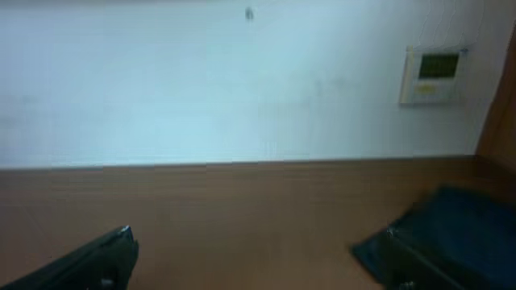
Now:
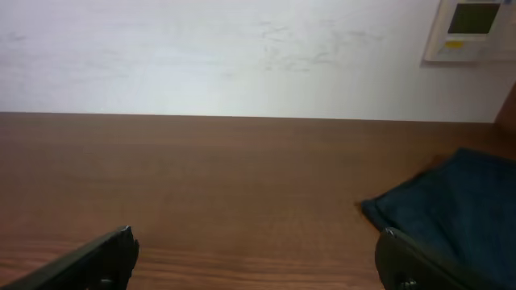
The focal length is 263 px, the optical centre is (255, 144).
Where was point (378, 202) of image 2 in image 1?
[367, 245]
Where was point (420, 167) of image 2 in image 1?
[406, 205]
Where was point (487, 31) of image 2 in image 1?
[452, 77]
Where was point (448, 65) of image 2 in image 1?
[423, 106]
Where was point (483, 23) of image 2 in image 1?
[447, 70]
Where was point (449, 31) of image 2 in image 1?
[419, 78]
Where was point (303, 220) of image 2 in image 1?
[297, 266]
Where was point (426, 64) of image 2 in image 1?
[402, 106]
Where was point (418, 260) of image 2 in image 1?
on the gripper
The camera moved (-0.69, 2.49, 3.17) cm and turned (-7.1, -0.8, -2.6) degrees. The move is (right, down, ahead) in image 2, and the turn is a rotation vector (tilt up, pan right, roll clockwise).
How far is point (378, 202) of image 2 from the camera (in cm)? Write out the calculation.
Match in image 1: (367, 245)
Lens distortion: small
Corrected for the turn = (367, 245) rotated by (7.1, 0.8, 2.6) degrees = (363, 214)
Parallax in x = 363 - 378 = -15 px
Pixels from centre = 363 - 255 = 108 px
Depth = (focal length · move right - pixels from centre · move ahead) / parallax = (263 · (-0.69) - 108 · 3.17) / (-15) = (-181.47 - 342.36) / (-15) = -523.83 / (-15) = 34.9 cm
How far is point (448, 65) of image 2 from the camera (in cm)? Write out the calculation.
Match in image 1: (423, 106)
Lens distortion: small
Corrected for the turn = (423, 106) rotated by (7.1, 0.8, 2.6) degrees = (435, 80)
Parallax in y = 80 - 65 = 15 px
Pixels from centre = 80 - 144 = -64 px
Depth = (focal length · move down - pixels from centre · move ahead) / parallax = (263 · 2.49 - (-64) · 3.17) / 15 = (654.87 - (-202.88)) / 15 = 857.75 / 15 = 57.2 cm
